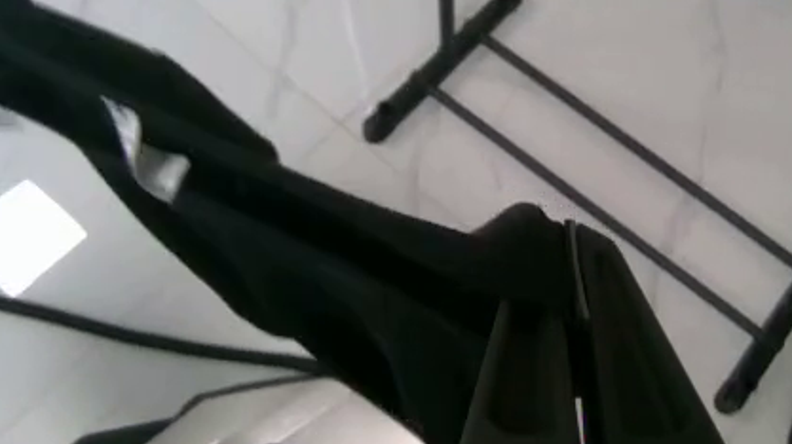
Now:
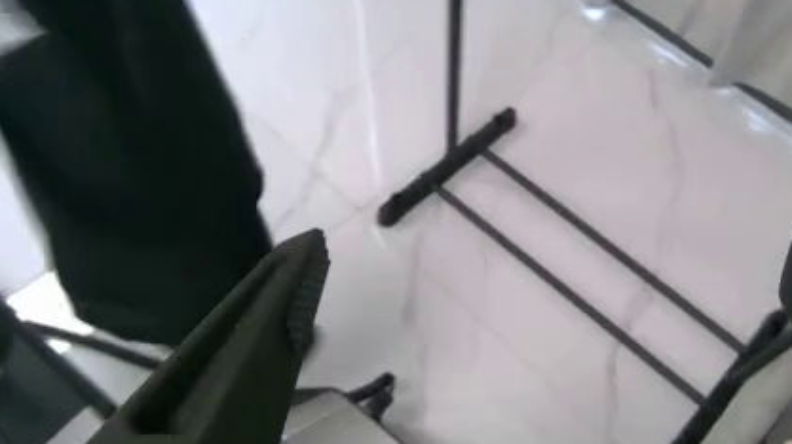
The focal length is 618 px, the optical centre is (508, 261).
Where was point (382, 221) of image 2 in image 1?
[370, 136]
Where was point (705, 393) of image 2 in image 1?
[760, 323]
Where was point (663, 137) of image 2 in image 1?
[702, 8]
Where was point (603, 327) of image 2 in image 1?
[639, 250]
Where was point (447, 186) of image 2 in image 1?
[444, 87]
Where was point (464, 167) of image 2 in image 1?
[463, 61]
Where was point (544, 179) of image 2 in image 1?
[560, 70]
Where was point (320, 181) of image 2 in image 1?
[288, 89]
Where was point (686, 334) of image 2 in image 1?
[737, 254]
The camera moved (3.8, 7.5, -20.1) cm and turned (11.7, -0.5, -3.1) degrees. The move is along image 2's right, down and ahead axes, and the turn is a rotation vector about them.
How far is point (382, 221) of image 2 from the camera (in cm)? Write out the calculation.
In image 1: (370, 136)
Lens distortion: small
Without the rotation = (370, 136) rotated by (-11.7, 0.5, 3.1) degrees = (382, 257)
Disparity in y = 257 - 221 = 36 px
Pixels from centre = 257 - 261 = -4 px
Depth = (focal length × move down - pixels from centre × move ahead) / disparity = (618 × 7.5 - (-4) × (-20.1)) / 36 = (4635 - 80.4) / 36 = 4554.6 / 36 = 126.5 cm
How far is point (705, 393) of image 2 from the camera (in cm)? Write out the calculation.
In image 1: (760, 323)
Lens distortion: small
Without the rotation = (760, 323) rotated by (-11.7, 0.5, 3.1) degrees = (771, 470)
Disparity in y = 470 - 393 = 77 px
Pixels from centre = 470 - 261 = 209 px
Depth = (focal length × move down - pixels from centre × move ahead) / disparity = (618 × 7.5 - 209 × (-20.1)) / 77 = (4635 - (-4200.9)) / 77 = 8835.9 / 77 = 114.8 cm
